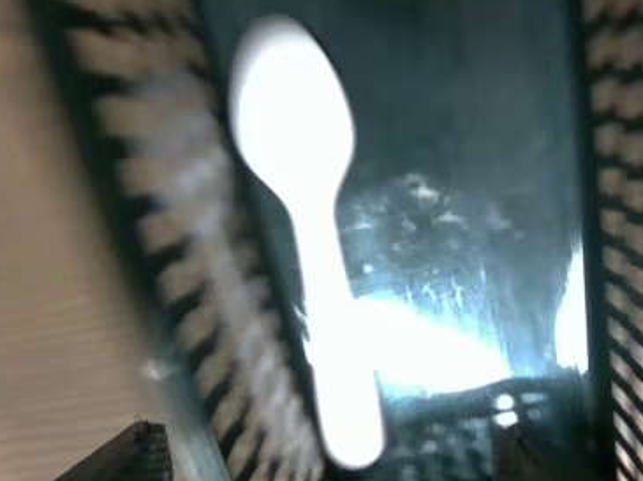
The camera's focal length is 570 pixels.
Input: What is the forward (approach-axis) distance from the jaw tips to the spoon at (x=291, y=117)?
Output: 104 mm
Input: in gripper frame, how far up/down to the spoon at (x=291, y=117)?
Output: up: 32 mm
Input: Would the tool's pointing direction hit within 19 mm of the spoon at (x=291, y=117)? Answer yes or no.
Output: no
